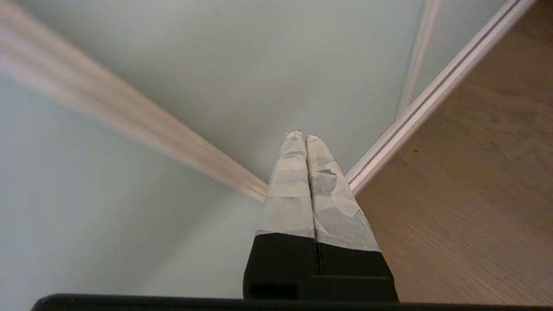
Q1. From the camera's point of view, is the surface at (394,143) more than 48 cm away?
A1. yes

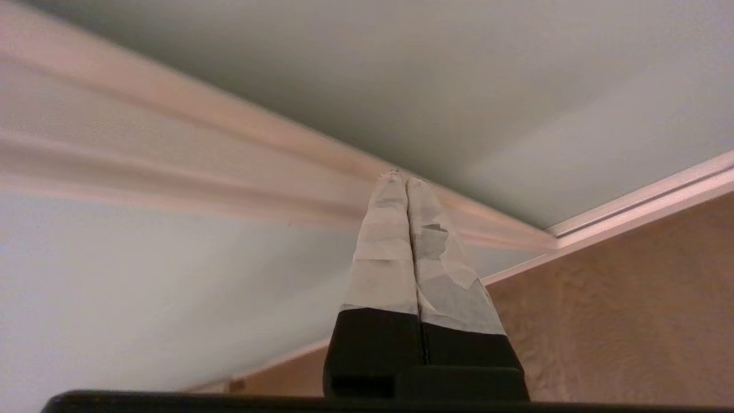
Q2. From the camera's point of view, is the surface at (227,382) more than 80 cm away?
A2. yes

